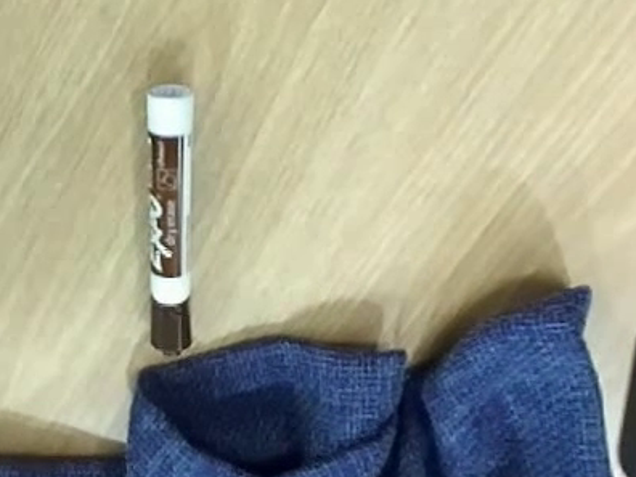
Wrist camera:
camera depth of the surface at 301,373 (millimeters): 515
closer to camera (the surface at 97,37 vs the surface at 150,365): surface at 97,37
camera depth of the surface at 293,461 (millimeters): 536
the surface at 280,423 distance from the surface at 97,37 (millimeters): 193
the surface at 280,423 depth (from camera) (millimeters): 529
